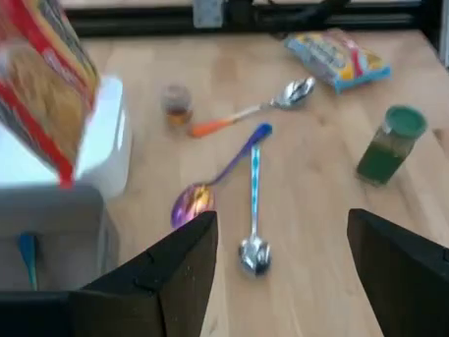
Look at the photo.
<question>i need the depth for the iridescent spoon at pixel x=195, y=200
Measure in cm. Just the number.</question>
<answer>38.0</answer>
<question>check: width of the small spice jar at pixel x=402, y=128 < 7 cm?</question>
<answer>Yes</answer>
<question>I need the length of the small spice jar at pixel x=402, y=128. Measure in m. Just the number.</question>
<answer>0.107</answer>
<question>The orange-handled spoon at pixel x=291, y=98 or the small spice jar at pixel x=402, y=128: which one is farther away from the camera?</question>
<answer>orange-handled spoon</answer>
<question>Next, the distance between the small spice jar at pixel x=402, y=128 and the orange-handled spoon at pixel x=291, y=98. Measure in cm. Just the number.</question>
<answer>18.5</answer>
